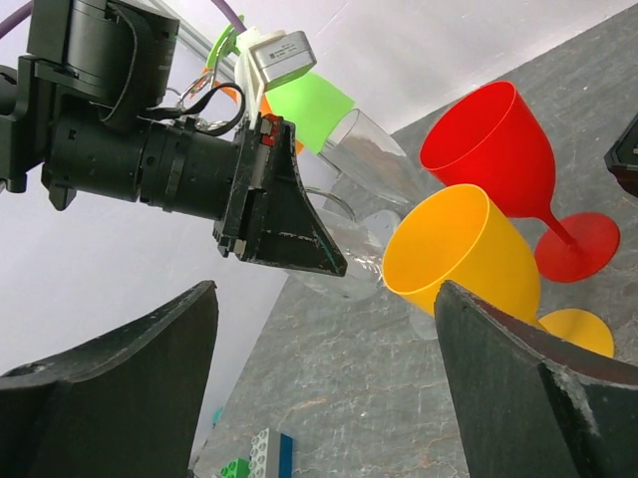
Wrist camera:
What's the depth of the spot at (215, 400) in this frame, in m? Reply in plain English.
The spot at (215, 400) appears at a camera distance of 0.83 meters.
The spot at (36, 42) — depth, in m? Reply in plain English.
The distance between the lens and the spot at (36, 42) is 0.23 meters.
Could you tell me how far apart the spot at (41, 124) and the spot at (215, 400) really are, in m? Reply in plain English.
The distance of the spot at (41, 124) from the spot at (215, 400) is about 0.70 meters.
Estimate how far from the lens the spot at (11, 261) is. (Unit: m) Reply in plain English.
The camera is separated from the spot at (11, 261) by 0.71 meters.
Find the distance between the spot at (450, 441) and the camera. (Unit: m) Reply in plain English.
The depth of the spot at (450, 441) is 0.37 meters.
